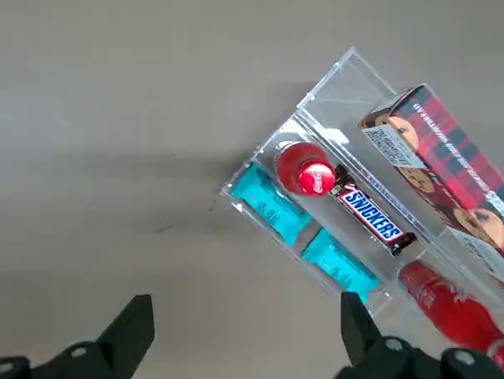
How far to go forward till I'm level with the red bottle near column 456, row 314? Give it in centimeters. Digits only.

16

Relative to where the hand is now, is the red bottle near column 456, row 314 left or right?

right

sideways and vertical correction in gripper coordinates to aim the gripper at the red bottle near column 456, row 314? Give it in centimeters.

20 right, 10 down

